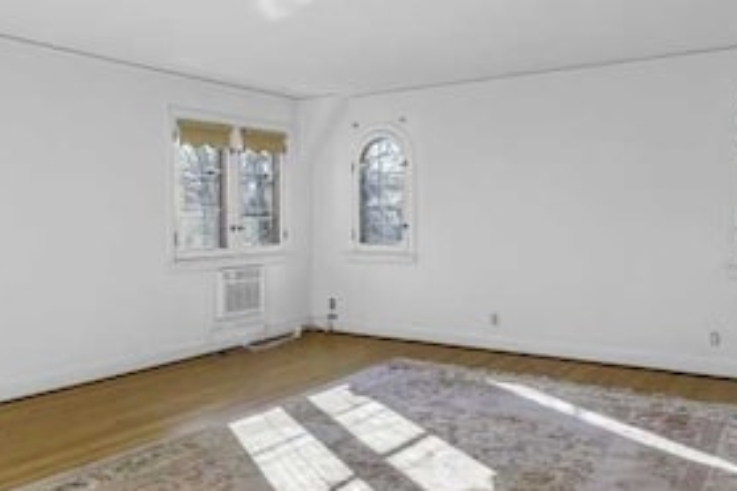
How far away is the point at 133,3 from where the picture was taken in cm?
409

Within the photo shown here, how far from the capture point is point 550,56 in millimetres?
5891

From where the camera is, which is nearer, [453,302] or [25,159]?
[25,159]

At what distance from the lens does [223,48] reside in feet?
17.3

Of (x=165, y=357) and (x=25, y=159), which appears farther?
(x=165, y=357)

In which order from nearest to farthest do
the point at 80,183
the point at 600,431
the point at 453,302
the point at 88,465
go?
1. the point at 88,465
2. the point at 600,431
3. the point at 80,183
4. the point at 453,302

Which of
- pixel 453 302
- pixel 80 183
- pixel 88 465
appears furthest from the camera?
pixel 453 302

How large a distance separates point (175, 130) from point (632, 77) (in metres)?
3.93

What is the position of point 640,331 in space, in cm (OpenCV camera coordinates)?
(221, 68, 621)

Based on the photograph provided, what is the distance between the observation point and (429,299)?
23.7 ft

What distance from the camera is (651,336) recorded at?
6172 mm

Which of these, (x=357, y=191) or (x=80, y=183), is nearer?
(x=80, y=183)

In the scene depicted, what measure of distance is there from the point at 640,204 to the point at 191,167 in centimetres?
391

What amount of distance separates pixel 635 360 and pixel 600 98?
87.0 inches

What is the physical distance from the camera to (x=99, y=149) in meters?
5.54

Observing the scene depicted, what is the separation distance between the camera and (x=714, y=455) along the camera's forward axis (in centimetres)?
411

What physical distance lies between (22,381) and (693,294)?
17.0 feet

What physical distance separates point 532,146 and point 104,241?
3.83 m

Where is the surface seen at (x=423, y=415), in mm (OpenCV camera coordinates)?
(331, 1077, 4745)

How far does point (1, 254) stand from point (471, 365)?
381 centimetres

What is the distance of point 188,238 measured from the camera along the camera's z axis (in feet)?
21.3

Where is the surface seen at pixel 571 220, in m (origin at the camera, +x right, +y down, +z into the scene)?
(1.74, -0.25, 6.45)

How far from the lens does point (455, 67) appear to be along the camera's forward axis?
6252 millimetres
